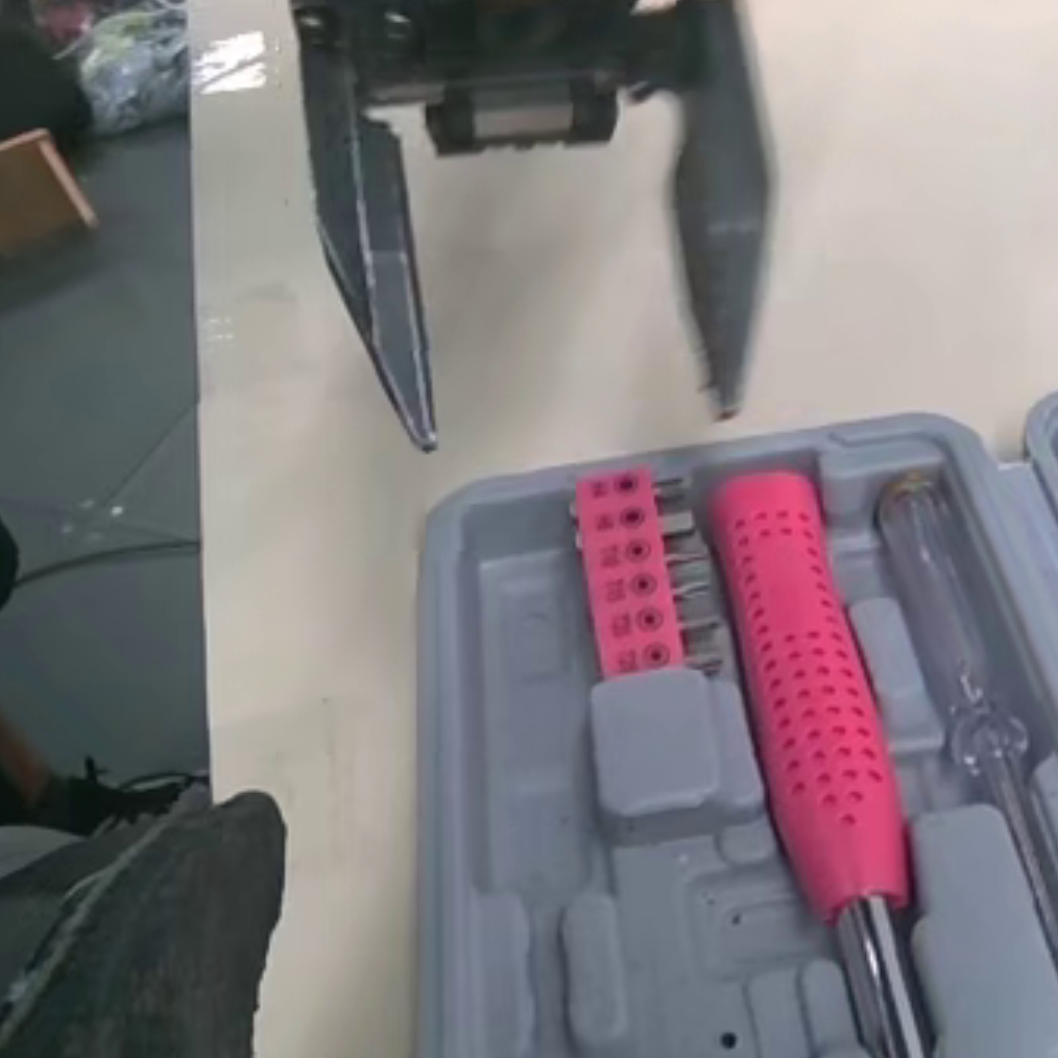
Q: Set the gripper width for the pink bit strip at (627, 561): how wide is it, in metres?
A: roughly 0.017 metres
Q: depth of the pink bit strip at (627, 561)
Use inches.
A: roughly 9.5 inches
